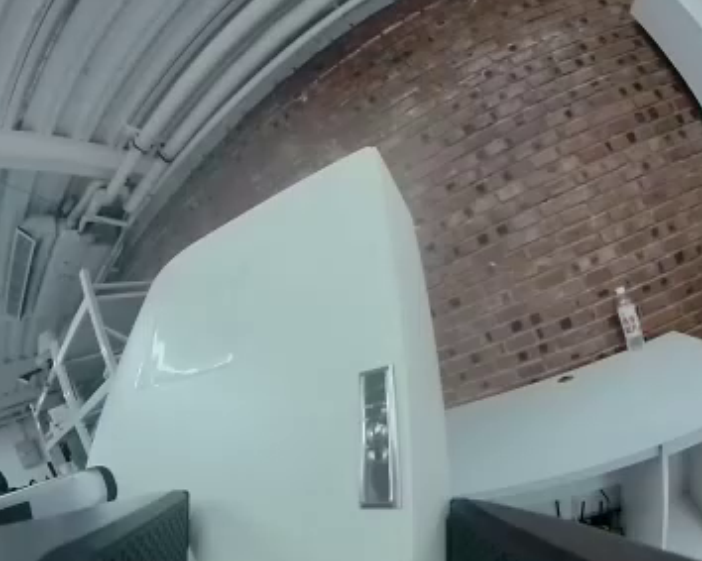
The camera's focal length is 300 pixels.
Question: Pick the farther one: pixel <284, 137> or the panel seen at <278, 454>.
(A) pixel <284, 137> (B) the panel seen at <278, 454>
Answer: A

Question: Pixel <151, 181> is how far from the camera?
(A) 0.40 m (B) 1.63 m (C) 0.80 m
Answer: B

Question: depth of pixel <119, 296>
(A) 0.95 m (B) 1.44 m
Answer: B

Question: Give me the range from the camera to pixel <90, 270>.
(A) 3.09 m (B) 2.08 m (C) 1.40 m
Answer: B

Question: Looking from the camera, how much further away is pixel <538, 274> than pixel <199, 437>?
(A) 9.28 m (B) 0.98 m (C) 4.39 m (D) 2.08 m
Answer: B

